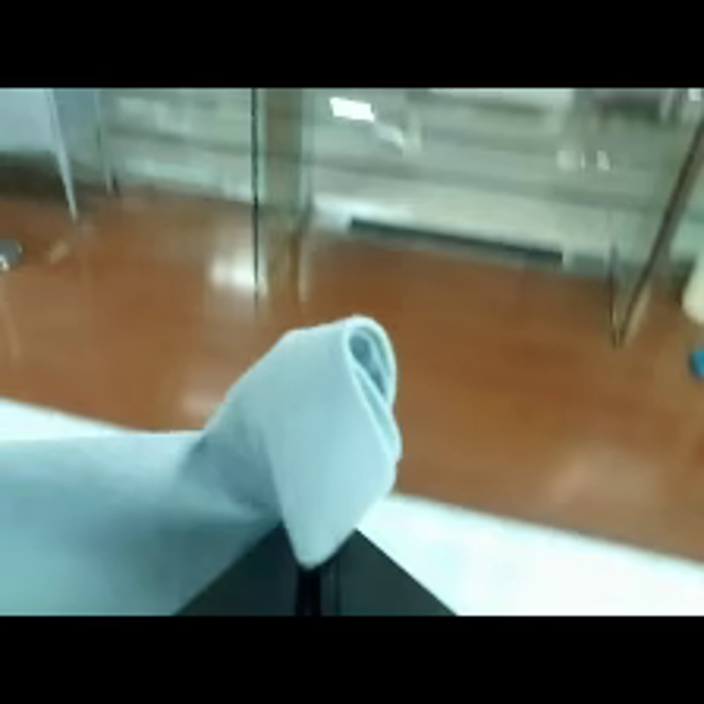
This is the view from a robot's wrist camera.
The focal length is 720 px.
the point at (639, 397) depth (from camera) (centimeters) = 199.6
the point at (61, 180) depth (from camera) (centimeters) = 290.8
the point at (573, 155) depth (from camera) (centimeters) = 247.4
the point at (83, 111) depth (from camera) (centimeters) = 284.3
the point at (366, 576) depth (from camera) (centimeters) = 15.1
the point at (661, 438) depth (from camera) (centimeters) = 185.9
